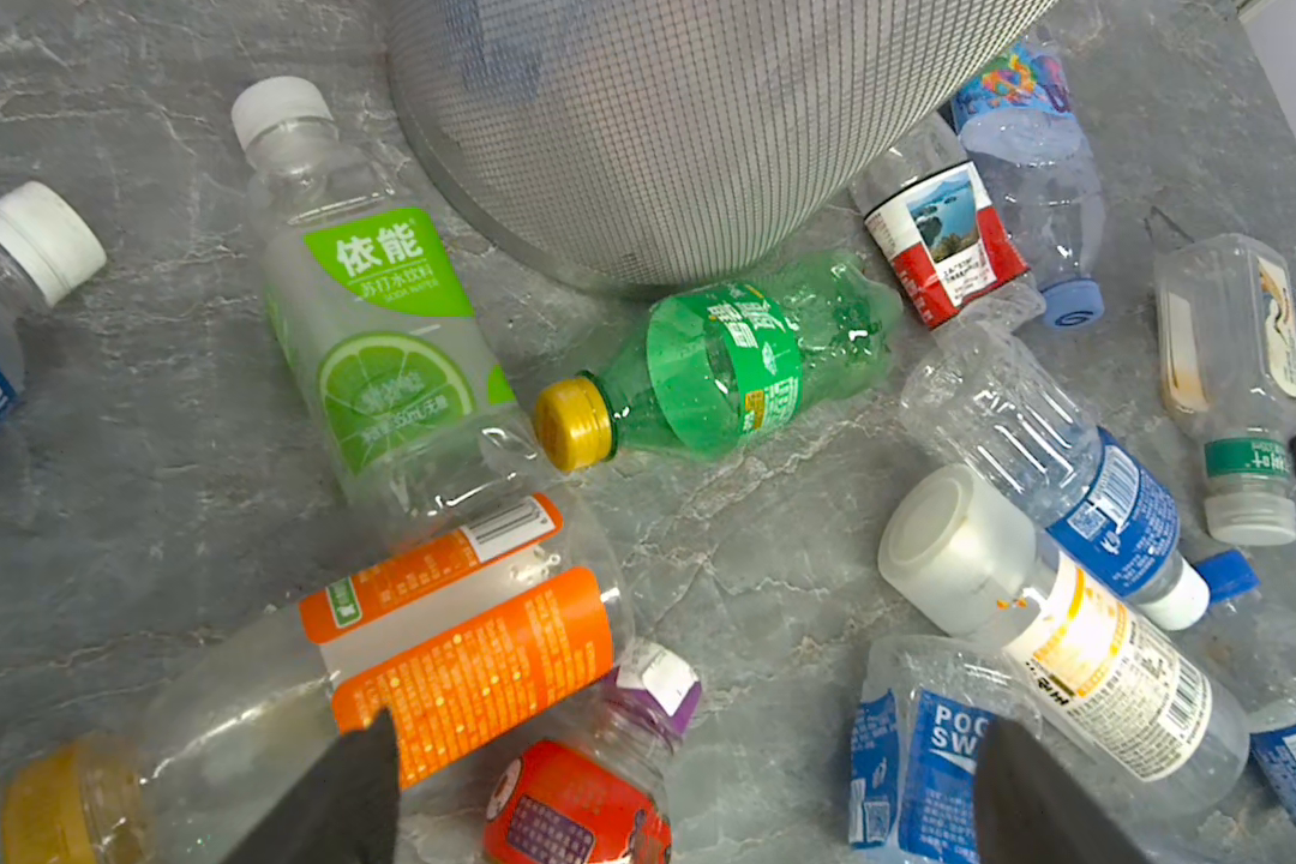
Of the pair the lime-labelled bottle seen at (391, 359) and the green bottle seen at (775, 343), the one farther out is the green bottle.
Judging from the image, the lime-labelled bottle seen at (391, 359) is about 16.0 centimetres long.
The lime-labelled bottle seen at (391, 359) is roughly 5.8 centimetres across.
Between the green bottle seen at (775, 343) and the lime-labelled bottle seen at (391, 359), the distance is 14.0 centimetres.
